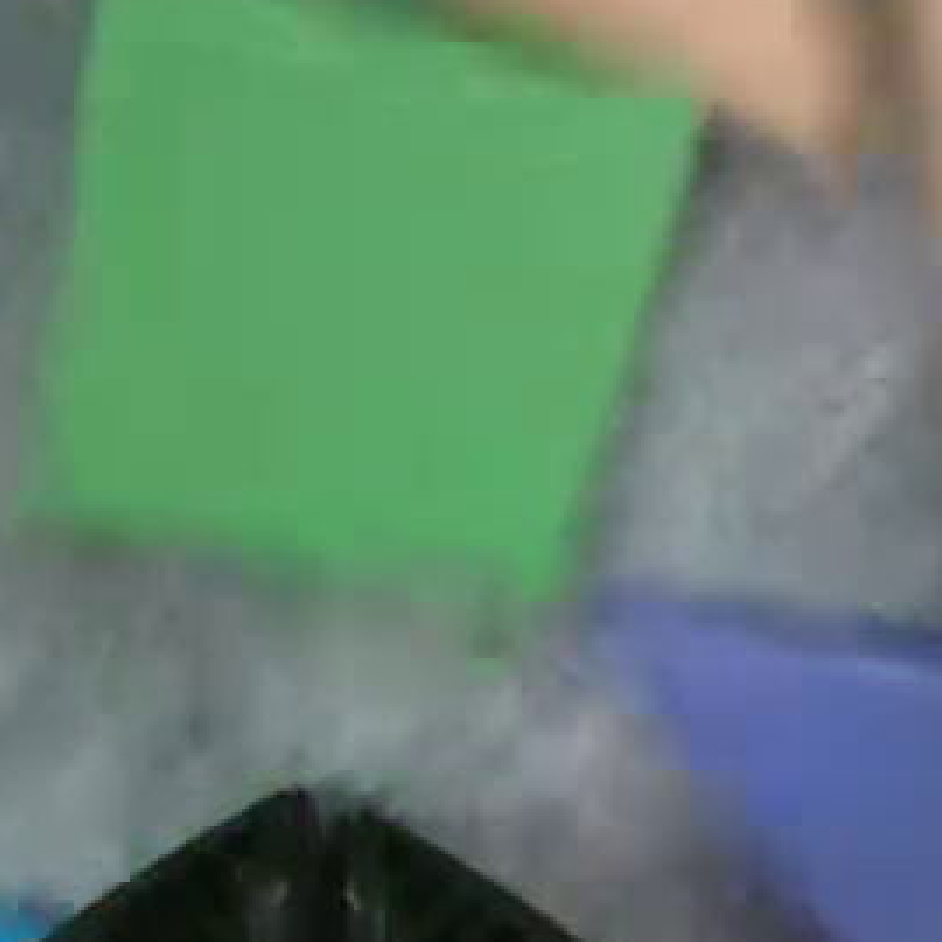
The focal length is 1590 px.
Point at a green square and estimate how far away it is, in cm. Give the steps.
Position in the image: (365, 253)
Edges: (74, 227), (632, 349)
Span in pixels = sqrt((632 - 74)^2 + (349 - 227)^2) = 571 px
True span ≈ 3.7 cm
Distance = focal length * true span / span in pixels = 1590 * 3.7 / 571 = 10.3 cm
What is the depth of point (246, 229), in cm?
10.2
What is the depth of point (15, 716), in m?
0.121
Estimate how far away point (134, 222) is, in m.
0.102
